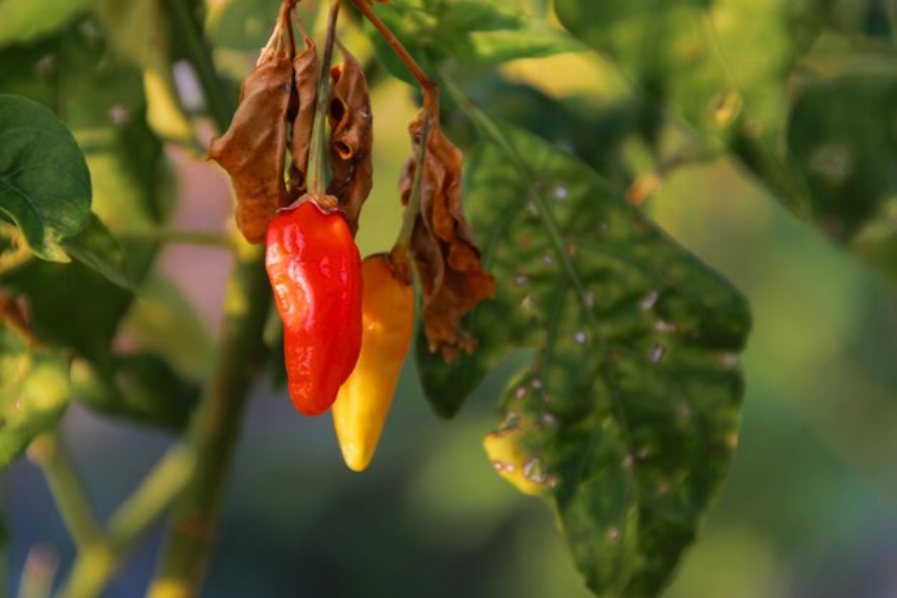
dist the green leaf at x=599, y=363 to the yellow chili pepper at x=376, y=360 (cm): 8
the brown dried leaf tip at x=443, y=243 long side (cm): 5
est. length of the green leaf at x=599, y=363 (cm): 10
